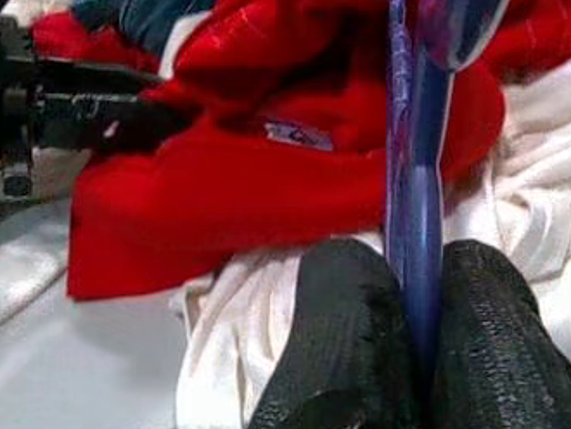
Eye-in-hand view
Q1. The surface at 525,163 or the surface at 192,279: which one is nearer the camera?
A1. It's the surface at 525,163.

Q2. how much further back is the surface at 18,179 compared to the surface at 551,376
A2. It's 27.0 centimeters farther away.

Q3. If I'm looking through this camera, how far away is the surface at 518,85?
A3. That's 30.6 centimeters.

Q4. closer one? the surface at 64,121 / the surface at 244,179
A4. The surface at 244,179, I think.

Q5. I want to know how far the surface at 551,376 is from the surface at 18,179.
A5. Just about 30.8 centimeters.

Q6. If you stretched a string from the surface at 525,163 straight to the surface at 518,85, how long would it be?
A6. About 5.0 centimeters.

